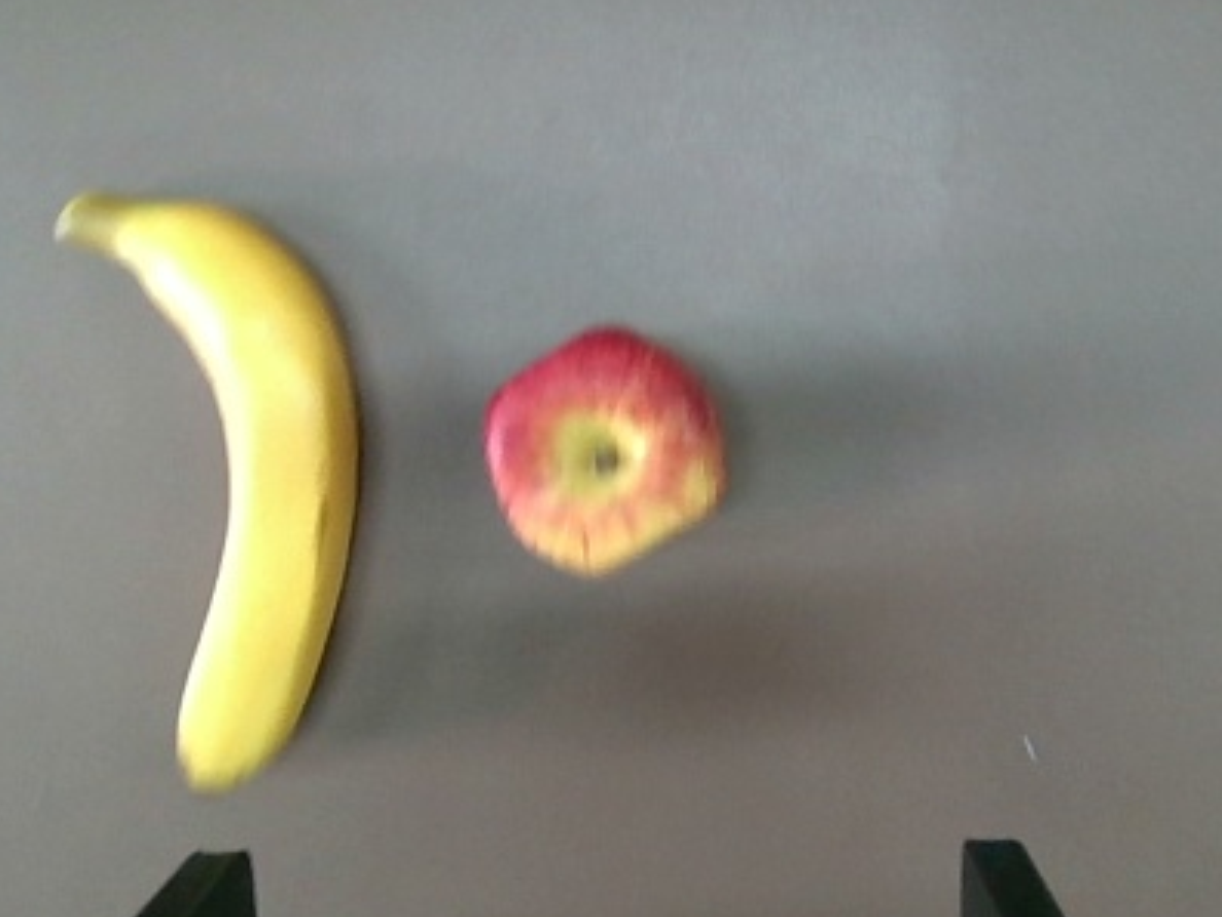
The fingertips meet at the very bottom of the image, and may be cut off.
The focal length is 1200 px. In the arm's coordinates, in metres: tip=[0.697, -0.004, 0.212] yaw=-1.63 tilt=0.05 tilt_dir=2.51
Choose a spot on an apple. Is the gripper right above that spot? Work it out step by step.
Apple: at (603, 436)
Going straight down, the gripper lands at: (679, 521)
Offset right in the image ~ -0.020 m
Offset up in the image ~ 0.034 m
Image right, in the arm's axes = (cos(yaw), sin(yaw)) = (cos(-1.63), sin(-1.63)) = (-0.059, -0.998)
Image up, in the arm's axes = (-sin(yaw), cos(yaw)) = (0.998, -0.059)
Move = offset right * image right + offset up * image up = -0.020 * (-0.059, -0.998) + 0.034 * (0.998, -0.059) = (0.035, 0.018) m
New position = tip + move = (0.697, -0.004) + (0.035, 0.018) = (0.732, 0.014) m
Length of the move = sqrt(0.035**2 + 0.018**2) = 0.039 m
Lined up (within 0.02 m)? 0.039 >= 0.02, so no
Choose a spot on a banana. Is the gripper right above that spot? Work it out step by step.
Banana: at (226, 282)
Going straight down, the gripper lands at: (679, 521)
Offset right in the image ~ -0.132 m
Offset up in the image ~ 0.079 m
Image right, in the arm's axes = (cos(yaw), sin(yaw)) = (cos(-1.63), sin(-1.63)) = (-0.059, -0.998)
Image up, in the arm's axes = (-sin(yaw), cos(yaw)) = (0.998, -0.059)
Move = offset right * image right + offset up * image up = -0.132 * (-0.059, -0.998) + 0.079 * (0.998, -0.059) = (0.087, 0.127) m
New position = tip + move = (0.697, -0.004) + (0.087, 0.127) = (0.784, 0.123) m
Length of the move = sqrt(0.087**2 + 0.127**2) = 0.154 m
Lined up (within 0.02 m)? 0.154 >= 0.02, so no
